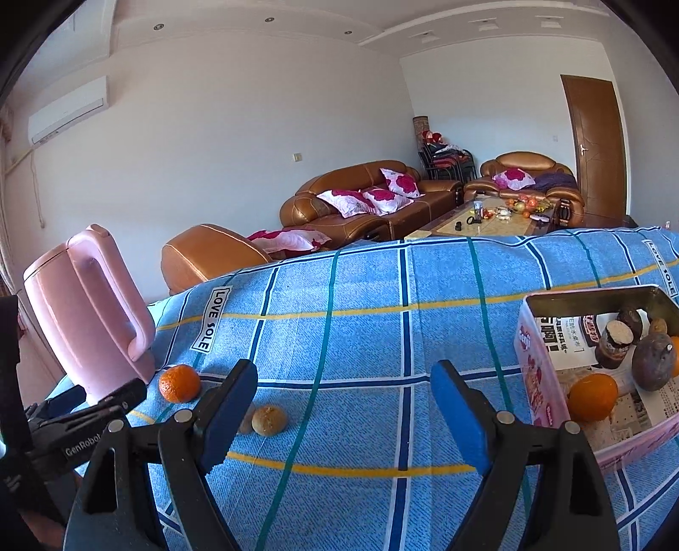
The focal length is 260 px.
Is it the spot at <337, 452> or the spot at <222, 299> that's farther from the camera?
The spot at <222, 299>
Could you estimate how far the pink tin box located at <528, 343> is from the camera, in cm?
About 15.6 cm
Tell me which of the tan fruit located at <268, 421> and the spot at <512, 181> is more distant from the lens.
The spot at <512, 181>
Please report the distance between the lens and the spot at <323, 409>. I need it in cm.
About 19.4 cm
